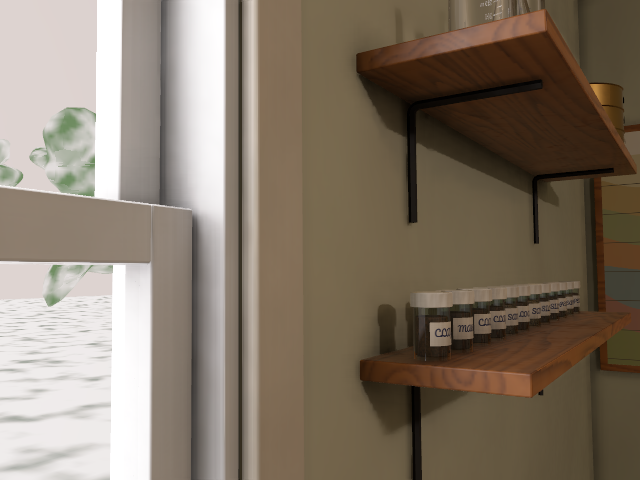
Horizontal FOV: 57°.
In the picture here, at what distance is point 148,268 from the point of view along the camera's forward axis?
1.289ft

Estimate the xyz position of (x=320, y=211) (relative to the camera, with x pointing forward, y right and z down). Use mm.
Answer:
(517, 0, -25)

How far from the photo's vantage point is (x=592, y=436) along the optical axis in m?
1.72

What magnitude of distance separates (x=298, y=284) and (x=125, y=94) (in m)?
0.19

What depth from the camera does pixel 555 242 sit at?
137.4cm

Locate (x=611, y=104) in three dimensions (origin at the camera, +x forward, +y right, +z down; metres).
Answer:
(1.058, 0.523, -0.243)

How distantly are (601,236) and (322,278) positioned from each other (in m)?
1.45

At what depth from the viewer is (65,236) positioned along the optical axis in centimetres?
33.8

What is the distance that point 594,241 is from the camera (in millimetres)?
1736

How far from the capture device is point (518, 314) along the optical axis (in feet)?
2.67

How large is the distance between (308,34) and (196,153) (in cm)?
16.3

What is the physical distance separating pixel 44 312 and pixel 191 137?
36529 millimetres

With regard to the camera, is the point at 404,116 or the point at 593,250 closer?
the point at 404,116

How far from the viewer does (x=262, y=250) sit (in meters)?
0.42

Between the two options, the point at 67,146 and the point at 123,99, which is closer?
the point at 123,99

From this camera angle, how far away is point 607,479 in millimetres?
1690

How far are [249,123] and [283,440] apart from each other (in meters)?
0.23

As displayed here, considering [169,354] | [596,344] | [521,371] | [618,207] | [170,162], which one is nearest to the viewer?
[169,354]

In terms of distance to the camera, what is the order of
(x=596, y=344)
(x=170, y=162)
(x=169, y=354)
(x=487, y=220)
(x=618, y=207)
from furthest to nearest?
(x=618, y=207) > (x=487, y=220) > (x=596, y=344) > (x=170, y=162) > (x=169, y=354)

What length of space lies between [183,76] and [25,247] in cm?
18.4

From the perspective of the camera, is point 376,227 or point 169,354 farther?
point 376,227

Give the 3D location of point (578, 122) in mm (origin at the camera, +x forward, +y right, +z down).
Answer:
(781, 342, -156)

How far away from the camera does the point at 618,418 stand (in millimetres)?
1682
